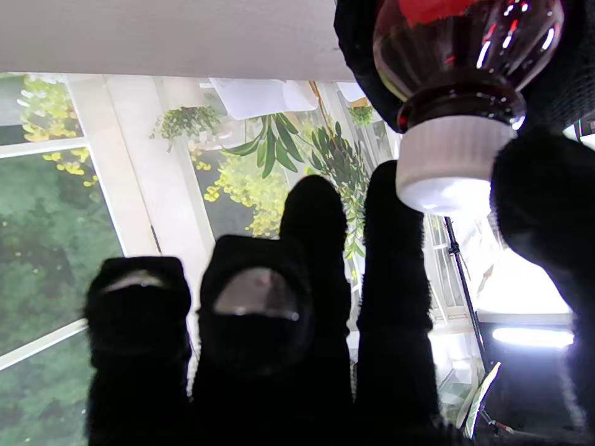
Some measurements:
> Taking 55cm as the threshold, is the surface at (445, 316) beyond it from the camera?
Yes.
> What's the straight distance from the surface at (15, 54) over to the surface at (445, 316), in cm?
130.5cm.
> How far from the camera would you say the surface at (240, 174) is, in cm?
58.8cm.
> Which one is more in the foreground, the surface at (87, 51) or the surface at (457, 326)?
The surface at (87, 51).
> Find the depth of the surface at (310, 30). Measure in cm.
48.5cm.
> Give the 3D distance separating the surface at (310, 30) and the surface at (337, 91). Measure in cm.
43.6cm.
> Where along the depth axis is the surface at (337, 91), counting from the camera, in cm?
90.6cm.
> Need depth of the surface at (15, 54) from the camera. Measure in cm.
31.6cm.
